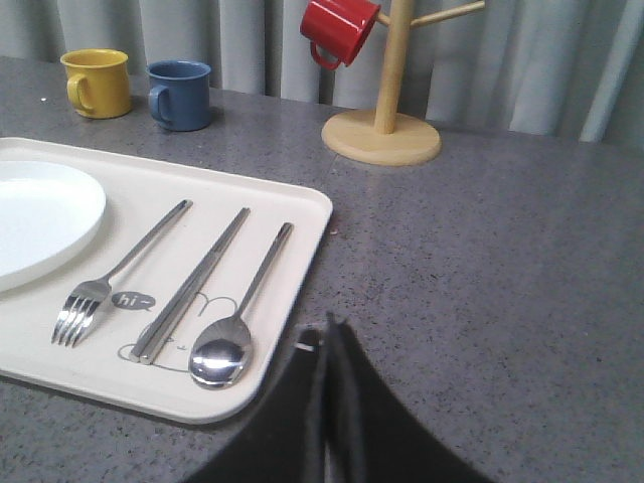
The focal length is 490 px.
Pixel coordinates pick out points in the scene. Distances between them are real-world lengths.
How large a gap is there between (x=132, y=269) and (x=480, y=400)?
26.5 centimetres

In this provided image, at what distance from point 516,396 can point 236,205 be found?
28.4 cm

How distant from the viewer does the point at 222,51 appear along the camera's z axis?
2.371 ft

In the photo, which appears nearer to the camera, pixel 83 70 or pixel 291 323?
pixel 291 323

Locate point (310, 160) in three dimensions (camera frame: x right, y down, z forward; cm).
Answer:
(-1.0, -7.9, 56.2)

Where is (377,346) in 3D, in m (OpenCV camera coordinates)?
(0.040, 0.079, 0.335)

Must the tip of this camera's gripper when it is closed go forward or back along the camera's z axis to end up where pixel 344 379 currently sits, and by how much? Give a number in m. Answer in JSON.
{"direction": "back", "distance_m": 0.029}

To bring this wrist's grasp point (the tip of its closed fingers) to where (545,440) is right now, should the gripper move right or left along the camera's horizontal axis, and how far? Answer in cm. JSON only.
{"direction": "right", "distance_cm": 12.6}

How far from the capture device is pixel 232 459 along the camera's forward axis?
0.217 ft

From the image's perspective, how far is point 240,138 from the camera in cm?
59.9

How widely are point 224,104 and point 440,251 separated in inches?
15.80

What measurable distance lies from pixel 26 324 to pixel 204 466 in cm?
32.0

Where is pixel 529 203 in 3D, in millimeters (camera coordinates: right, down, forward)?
(216, -27, 512)

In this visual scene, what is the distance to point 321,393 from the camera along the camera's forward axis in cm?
8.5

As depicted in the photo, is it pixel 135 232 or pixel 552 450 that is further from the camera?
pixel 135 232

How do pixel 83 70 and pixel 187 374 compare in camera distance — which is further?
pixel 83 70

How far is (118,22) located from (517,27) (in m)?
0.572

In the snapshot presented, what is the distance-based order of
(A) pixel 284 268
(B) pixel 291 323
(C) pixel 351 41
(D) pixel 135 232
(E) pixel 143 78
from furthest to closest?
1. (E) pixel 143 78
2. (C) pixel 351 41
3. (D) pixel 135 232
4. (A) pixel 284 268
5. (B) pixel 291 323

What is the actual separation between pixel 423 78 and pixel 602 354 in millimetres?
461

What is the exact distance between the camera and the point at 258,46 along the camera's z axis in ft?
2.334

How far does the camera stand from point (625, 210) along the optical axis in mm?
513

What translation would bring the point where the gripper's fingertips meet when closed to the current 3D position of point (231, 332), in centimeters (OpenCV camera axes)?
(-5.9, 3.4, 20.1)

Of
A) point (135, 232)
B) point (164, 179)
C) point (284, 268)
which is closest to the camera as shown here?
point (284, 268)

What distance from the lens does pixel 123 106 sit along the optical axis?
634mm

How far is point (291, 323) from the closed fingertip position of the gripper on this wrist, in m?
0.235

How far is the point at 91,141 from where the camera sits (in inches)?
22.15

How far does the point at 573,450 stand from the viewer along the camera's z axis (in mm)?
280
